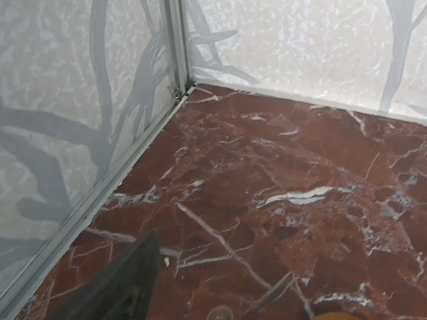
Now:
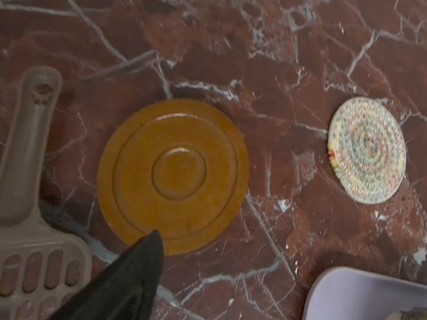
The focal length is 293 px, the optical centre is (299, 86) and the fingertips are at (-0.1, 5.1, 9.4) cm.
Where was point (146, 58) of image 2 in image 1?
[285, 281]
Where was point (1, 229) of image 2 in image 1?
out of view
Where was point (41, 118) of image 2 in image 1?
out of view
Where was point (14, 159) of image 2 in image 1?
out of view
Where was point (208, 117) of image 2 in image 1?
out of view
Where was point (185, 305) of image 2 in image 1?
out of view
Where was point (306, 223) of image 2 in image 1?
out of view
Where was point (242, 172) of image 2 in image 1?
out of view
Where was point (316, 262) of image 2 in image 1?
out of view
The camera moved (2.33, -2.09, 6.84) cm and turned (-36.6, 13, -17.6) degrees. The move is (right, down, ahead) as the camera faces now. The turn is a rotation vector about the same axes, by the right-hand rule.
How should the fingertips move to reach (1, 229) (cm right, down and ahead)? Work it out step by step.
In image 1: out of view, so can't triangulate
Depth by eye ~ 16.8 cm
Right of the camera ~ -17.1 cm
Down from the camera ~ 7.7 cm
From the fingertips = (right, down, depth) - fingertips = (-17.1, 7.7, 16.8) - (-0.1, 5.1, 9.4) = (-17.0, 2.6, 7.4) cm
Would closing now pinch that exact spot? no
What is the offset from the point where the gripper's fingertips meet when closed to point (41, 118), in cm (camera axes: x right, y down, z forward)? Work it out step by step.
In image 1: out of view, so can't triangulate
Depth by eye ~ 19.1 cm
Right of the camera = (x - centre x) * depth / focal length = (41 - 299) * 19.1 / 293 = -16.8 cm
Down from the camera = (y - centre y) * depth / focal length = (118 - 86) * 19.1 / 293 = 2.1 cm
From the fingertips = (right, down, depth) - fingertips = (-16.8, 2.1, 19.1) - (-0.1, 5.1, 9.4) = (-16.7, -3.0, 9.7) cm
Would closing now pinch that exact spot? no
